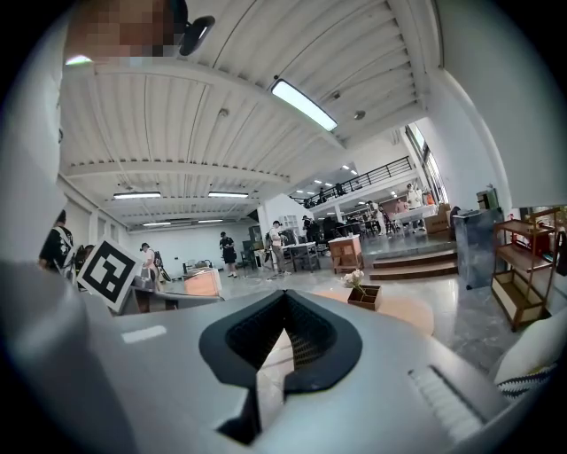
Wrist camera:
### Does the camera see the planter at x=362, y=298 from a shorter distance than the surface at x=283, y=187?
Yes.

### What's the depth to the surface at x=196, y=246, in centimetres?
Around 469.5 centimetres.

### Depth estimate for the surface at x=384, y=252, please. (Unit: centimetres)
Around 234.3 centimetres.

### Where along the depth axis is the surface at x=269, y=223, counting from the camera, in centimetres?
Around 476.7 centimetres.

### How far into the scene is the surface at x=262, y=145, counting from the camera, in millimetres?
Around 2339 millimetres.

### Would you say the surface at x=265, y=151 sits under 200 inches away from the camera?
Yes.

